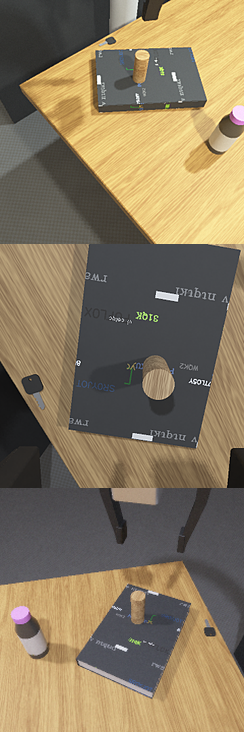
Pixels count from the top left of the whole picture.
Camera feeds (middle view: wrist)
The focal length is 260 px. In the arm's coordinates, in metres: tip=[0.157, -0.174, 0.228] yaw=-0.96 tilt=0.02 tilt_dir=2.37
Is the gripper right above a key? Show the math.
Key: pixel (34, 387)
Spot straight below the gripper: (140, 375)
Gap right in the image ~ -0.131 m
Gap up in the image ~ -0.024 m
Image right, in the arm's axes = (cos(yaw), sin(yaw)) = (cos(-0.96), sin(-0.96)) = (0.574, -0.819)
Image up, in the arm's axes = (-sin(yaw), cos(yaw)) = (0.819, 0.574)
Move = gap right * image right + gap up * image up = -0.131 * (0.574, -0.819) + (-0.024) * (0.819, 0.574) = (-0.095, 0.094) m
Target = tip + move = (0.157, -0.174) + (-0.095, 0.094) = (0.062, -0.080) m
Distance to move = sqrt((-0.095)**2 + 0.094**2) = 0.134 m
Lined up (within 0.02 m)? 0.134 >= 0.02, so no
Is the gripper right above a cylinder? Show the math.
Cylinder: pixel (157, 378)
Spot straight below the gripper: (140, 375)
Gap right in the image ~ 0.015 m
Gap up in the image ~ 0.015 m
Image right, in the arm's axes = (cos(yaw), sin(yaw)) = (cos(-0.96), sin(-0.96)) = (0.574, -0.819)
Image up, in the arm's axes = (-sin(yaw), cos(yaw)) = (0.819, 0.574)
Move = gap right * image right + gap up * image up = 0.015 * (0.574, -0.819) + 0.015 * (0.819, 0.574) = (0.021, -0.004) m
Target = tip + move = (0.157, -0.174) + (0.021, -0.004) = (0.178, -0.178) m
Distance to move = sqrt(0.021**2 + (-0.004)**2) = 0.021 m
Lined up (within 0.02 m)? 0.021 >= 0.02, so no
